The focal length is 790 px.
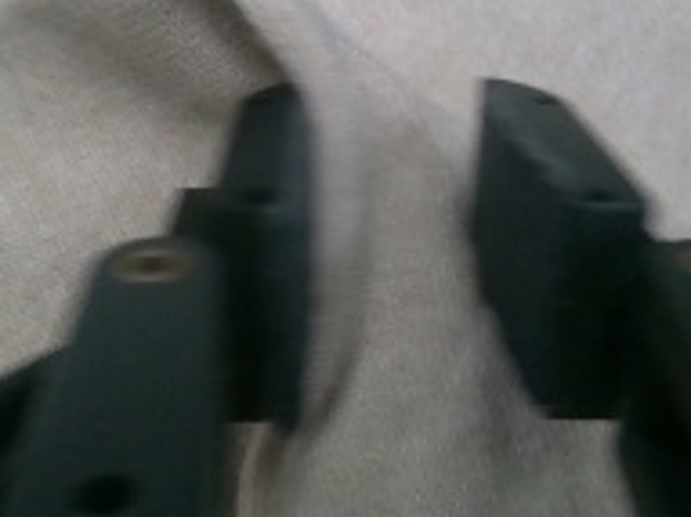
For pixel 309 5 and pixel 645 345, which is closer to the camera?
pixel 645 345

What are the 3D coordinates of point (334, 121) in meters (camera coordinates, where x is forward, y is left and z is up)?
(0.101, 0.001, 0.018)

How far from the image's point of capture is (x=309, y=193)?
0.090 metres

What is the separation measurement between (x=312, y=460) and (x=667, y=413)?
40 millimetres

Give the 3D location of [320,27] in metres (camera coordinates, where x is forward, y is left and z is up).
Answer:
(0.106, 0.003, 0.032)

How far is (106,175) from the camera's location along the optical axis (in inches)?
4.24

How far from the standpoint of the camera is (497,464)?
0.309ft

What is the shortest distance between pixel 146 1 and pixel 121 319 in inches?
2.14

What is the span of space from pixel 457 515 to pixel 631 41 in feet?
0.279

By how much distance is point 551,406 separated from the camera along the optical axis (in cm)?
8.6

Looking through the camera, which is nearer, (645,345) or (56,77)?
(645,345)

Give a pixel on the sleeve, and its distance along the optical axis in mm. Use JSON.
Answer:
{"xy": [370, 131], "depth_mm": 106}

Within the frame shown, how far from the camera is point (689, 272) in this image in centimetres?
7.4

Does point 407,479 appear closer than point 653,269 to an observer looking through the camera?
No

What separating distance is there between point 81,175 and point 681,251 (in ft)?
0.250

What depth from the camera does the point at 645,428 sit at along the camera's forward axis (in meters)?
0.077

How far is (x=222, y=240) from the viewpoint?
0.079 m

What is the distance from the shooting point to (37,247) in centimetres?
10.3
